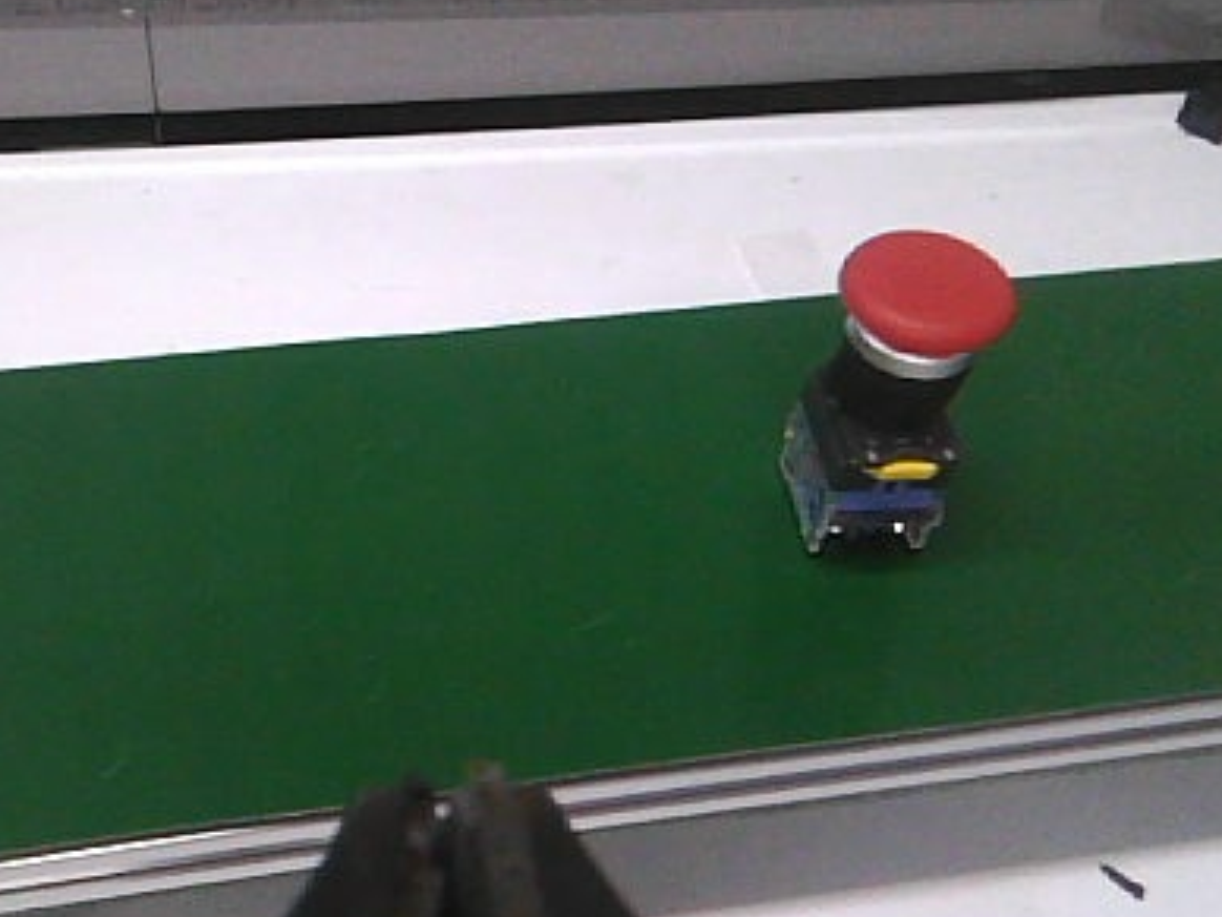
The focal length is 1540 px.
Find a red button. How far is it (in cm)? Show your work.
Pixel: (924, 291)
Edge pixels: (842, 293), (1012, 293)
Apparent size = 1012 - 842 = 170 px
Physical size ≈ 3.5 cm
Distance from the camera = focal length · physical size / apparent size = 1540 · 3.5 / 170 = 31.7 cm
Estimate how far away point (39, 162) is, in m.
0.581
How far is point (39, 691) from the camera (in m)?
0.343
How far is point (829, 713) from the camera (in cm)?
34.6
